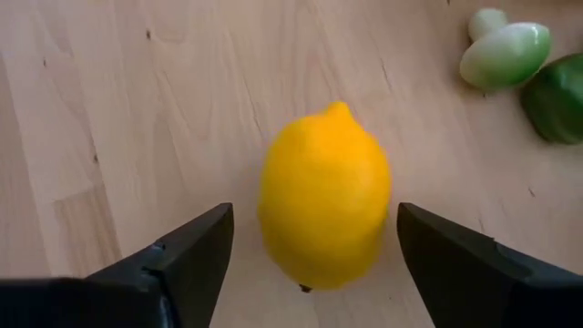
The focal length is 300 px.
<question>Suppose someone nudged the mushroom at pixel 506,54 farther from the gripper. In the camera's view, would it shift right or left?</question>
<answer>right</answer>
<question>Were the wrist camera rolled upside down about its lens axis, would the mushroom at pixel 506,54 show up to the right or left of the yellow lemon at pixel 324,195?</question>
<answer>left</answer>
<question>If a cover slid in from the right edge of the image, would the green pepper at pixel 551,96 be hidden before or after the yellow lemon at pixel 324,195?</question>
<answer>before</answer>
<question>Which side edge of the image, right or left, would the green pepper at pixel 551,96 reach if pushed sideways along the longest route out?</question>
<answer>left</answer>
